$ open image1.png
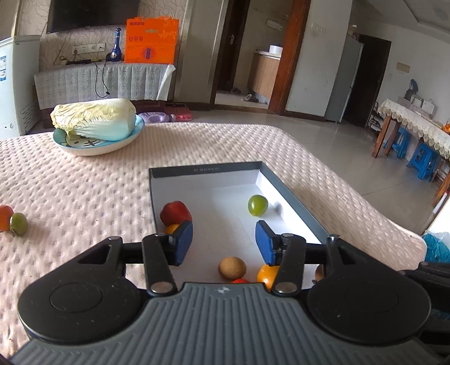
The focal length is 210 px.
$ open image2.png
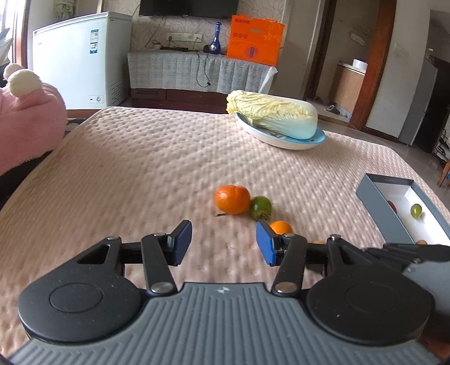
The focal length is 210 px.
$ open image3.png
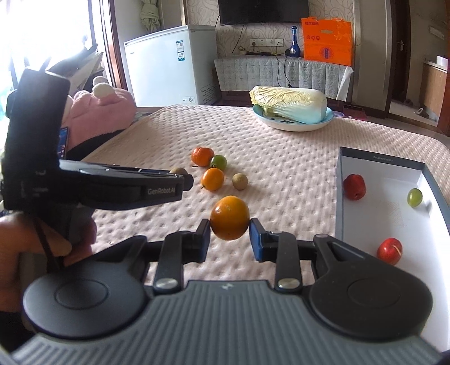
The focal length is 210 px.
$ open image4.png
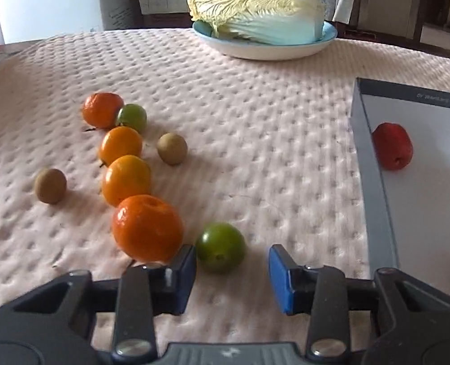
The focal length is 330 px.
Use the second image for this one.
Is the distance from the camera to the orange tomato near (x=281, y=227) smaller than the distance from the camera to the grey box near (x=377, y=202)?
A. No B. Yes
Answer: B
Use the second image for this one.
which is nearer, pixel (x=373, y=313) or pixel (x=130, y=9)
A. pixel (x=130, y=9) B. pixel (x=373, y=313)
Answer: B
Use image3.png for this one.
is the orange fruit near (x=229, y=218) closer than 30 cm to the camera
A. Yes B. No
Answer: A
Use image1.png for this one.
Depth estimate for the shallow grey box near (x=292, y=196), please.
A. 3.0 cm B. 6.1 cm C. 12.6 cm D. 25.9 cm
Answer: D
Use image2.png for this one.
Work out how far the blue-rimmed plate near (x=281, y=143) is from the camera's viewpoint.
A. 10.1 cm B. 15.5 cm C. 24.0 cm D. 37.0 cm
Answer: D
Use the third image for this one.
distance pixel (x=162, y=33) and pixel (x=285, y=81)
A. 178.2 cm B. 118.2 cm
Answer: B
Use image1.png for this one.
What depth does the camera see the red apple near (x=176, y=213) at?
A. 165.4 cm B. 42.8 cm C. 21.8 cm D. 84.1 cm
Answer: C
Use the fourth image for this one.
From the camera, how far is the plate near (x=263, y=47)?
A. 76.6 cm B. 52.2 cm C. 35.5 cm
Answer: C
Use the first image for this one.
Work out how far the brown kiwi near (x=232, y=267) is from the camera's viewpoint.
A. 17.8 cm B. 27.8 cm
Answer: A
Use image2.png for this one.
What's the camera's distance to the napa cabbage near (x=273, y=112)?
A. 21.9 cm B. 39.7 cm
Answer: B
